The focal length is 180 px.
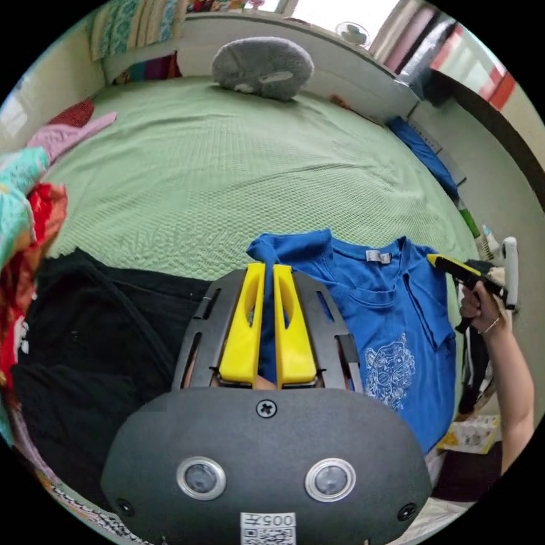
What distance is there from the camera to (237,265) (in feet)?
0.783

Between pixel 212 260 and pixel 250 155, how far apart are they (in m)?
0.279

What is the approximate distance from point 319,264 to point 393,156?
0.930 metres

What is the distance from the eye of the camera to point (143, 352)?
145 mm

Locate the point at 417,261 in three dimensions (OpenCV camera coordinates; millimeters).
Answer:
(375, -30, 363)

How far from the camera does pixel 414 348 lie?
10.80 inches

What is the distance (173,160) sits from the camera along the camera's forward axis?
298 millimetres

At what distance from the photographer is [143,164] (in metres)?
0.281

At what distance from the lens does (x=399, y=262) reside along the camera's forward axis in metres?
0.334

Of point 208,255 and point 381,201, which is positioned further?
point 381,201

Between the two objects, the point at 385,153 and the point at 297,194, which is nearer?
the point at 297,194

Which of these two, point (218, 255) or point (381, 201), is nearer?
point (218, 255)

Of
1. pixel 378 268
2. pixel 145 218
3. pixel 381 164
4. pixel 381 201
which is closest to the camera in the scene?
pixel 145 218

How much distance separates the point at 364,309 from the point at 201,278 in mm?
260

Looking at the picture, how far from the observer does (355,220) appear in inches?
13.67

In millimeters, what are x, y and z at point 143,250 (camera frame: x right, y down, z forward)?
(-191, -33, 217)

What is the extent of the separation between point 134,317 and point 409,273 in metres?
0.513

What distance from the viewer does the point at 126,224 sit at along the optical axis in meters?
0.226

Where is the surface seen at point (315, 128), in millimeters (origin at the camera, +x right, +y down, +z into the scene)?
(173, -572, 551)

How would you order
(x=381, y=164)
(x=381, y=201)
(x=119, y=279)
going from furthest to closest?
(x=381, y=164)
(x=381, y=201)
(x=119, y=279)

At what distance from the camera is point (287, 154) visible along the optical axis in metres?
0.385

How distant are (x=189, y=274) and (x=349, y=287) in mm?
242

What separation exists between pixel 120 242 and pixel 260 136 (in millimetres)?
432
